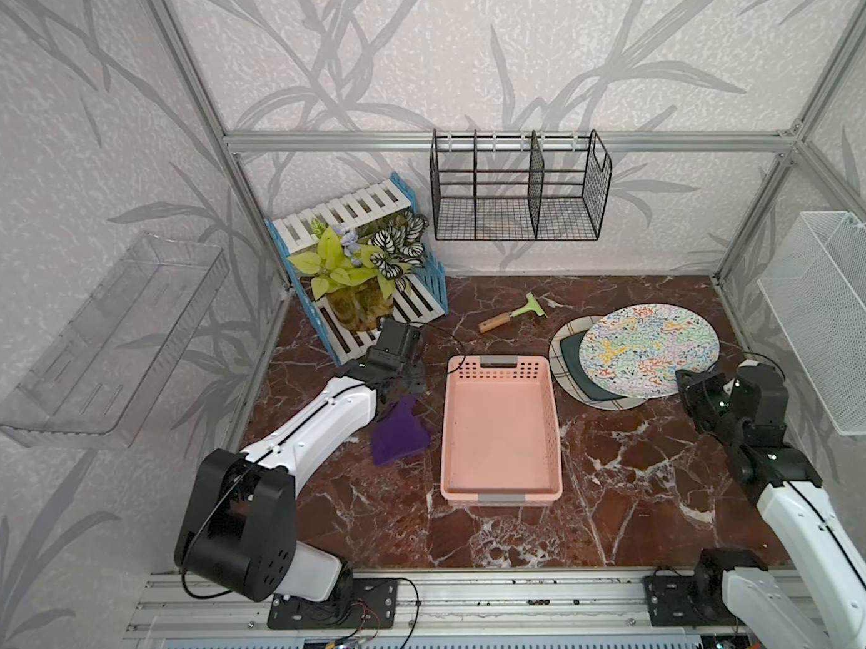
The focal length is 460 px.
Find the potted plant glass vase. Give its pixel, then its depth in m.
(357, 271), 0.932 m
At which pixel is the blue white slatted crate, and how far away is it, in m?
(288, 231), 0.927 m
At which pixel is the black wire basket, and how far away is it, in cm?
(483, 186), 107.0 cm
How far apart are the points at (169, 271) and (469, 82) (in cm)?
65.7
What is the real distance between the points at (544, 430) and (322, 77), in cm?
81.7
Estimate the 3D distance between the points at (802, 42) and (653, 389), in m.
0.688
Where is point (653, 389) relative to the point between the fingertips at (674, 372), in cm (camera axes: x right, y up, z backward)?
-4.3, -2.7, 1.5
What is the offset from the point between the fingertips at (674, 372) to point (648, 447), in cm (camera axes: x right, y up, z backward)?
-1.1, -16.4, -10.4
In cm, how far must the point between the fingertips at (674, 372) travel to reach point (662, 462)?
21.0
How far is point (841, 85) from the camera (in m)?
0.860
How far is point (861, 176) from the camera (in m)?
0.829
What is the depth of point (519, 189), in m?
1.074
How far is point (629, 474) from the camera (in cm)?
89.3
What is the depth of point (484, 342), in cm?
109.3
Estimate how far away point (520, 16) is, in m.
0.810
